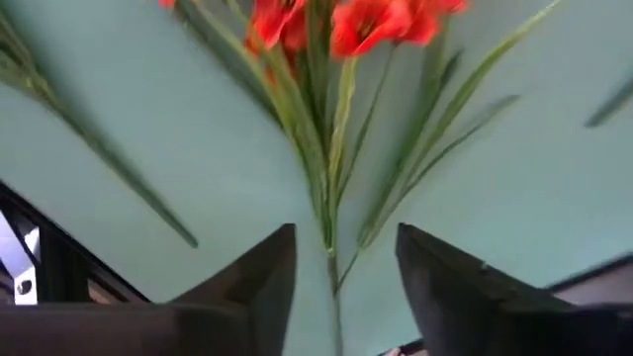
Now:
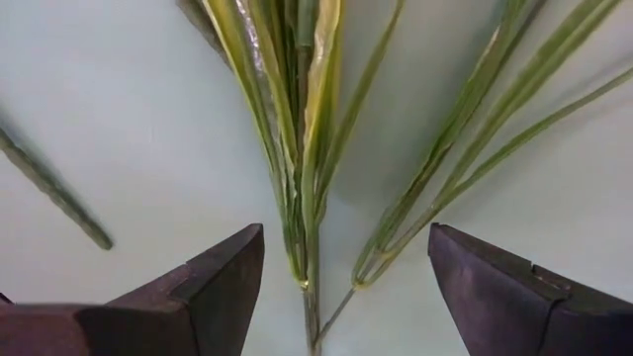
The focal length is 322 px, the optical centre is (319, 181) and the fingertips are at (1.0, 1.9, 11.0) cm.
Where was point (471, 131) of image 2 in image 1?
[413, 157]
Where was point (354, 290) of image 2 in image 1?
[358, 251]
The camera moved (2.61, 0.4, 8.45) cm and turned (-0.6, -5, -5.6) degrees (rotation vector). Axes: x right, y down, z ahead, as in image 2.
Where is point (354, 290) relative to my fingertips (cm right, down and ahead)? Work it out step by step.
Match in image 1: (358, 251)
Lens distortion: small
Without the rotation = (358, 251) rotated by (0.6, 5, 5.6) degrees = (380, 253)
Shift in y = 253 - 290 = -37 px
Pixels from centre = 253 - 181 = 72 px
Depth = (focal length * move down - pixels from centre * move ahead) / shift = (322 * 0.4 - 72 * 8.45) / (-37) = (128.8 - 608.4) / (-37) = -479.6 / (-37) = 13.0 cm
Right of the camera = (x - centre x) * depth / focal length = (354 - 319) * 13.0 / 322 = 1.4 cm
Down from the camera = (y - centre y) * depth / focal length = (290 - 181) * 13.0 / 322 = 4.4 cm
From the fingertips = (right, down, depth) - fingertips = (1.4, 4.4, 13.0) - (1.0, 1.9, 11.0) = (0.4, 2.5, 2.0) cm
Between the fingers? no
